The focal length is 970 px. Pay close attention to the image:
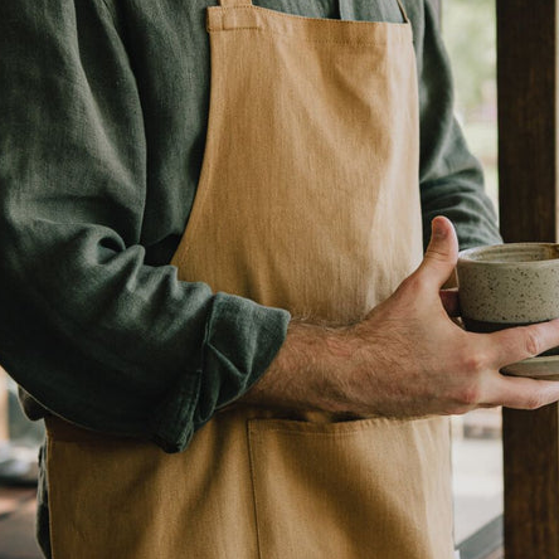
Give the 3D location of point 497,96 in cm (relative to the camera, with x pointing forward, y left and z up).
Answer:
(138, -31, 26)

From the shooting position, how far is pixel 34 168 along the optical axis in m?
0.88

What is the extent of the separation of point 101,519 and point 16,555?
1277mm

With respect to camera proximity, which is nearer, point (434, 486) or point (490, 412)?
point (434, 486)

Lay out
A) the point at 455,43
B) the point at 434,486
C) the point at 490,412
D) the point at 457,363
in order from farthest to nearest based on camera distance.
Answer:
the point at 455,43, the point at 490,412, the point at 434,486, the point at 457,363

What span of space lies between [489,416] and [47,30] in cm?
243

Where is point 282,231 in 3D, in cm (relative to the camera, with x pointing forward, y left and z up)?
(102, 0, 5)

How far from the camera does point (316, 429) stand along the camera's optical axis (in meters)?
1.03

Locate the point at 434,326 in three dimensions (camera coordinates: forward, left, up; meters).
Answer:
(0.94, -0.15, -0.05)

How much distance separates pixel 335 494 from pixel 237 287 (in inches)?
9.9

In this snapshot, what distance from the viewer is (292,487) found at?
1038mm

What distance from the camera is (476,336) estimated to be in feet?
3.08

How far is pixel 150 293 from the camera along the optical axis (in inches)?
35.6

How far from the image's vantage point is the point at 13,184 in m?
0.87

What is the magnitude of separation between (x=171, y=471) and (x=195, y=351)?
0.17 meters

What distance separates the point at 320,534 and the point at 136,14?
58cm

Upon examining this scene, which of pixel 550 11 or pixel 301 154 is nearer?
pixel 301 154

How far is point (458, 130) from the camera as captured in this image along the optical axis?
1.39m

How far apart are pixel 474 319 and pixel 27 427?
3.09m

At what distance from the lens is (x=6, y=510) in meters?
2.46

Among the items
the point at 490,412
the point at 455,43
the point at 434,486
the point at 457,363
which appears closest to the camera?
the point at 457,363

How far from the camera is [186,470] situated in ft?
3.30

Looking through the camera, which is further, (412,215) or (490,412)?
(490,412)
